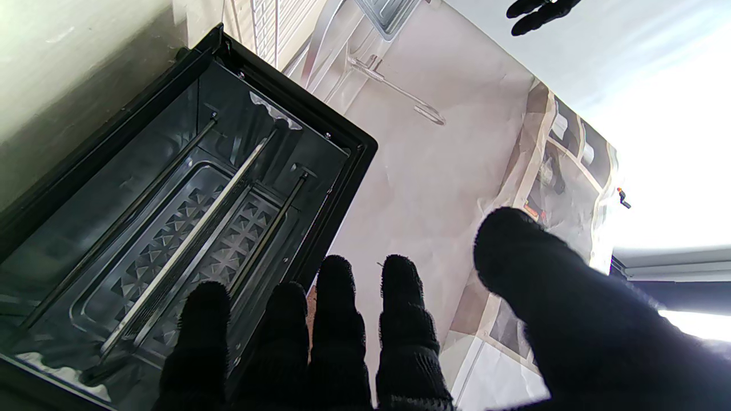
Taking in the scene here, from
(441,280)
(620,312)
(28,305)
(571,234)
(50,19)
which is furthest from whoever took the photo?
(571,234)

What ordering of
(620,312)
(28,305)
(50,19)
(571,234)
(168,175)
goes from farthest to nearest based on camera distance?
(571,234) → (168,175) → (28,305) → (50,19) → (620,312)

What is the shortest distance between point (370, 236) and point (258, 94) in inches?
17.32

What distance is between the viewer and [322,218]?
0.821ft

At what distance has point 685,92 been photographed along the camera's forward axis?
0.88 metres

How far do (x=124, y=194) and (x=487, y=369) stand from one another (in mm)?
759

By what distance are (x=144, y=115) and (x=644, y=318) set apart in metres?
0.26

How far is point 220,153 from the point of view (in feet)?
1.21

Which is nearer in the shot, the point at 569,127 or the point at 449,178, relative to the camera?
the point at 449,178

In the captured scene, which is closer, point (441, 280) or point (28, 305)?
point (28, 305)

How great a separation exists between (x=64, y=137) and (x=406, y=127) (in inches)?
26.94

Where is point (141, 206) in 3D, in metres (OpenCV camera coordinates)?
(-0.220, 0.002, 0.325)

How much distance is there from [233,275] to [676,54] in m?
1.20

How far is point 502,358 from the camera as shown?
0.71 meters

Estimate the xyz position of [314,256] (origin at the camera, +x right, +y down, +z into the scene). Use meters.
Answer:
(-0.029, 0.040, 0.241)

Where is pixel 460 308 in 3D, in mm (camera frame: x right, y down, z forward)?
(246, 238, 712)

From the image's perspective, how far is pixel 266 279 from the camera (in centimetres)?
35.9

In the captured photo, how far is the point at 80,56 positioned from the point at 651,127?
4.707ft

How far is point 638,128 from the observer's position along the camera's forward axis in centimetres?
103.9

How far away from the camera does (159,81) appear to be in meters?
0.22

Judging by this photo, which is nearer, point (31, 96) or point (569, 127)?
point (31, 96)

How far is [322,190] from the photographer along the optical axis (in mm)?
350

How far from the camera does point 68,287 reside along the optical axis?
0.27 meters
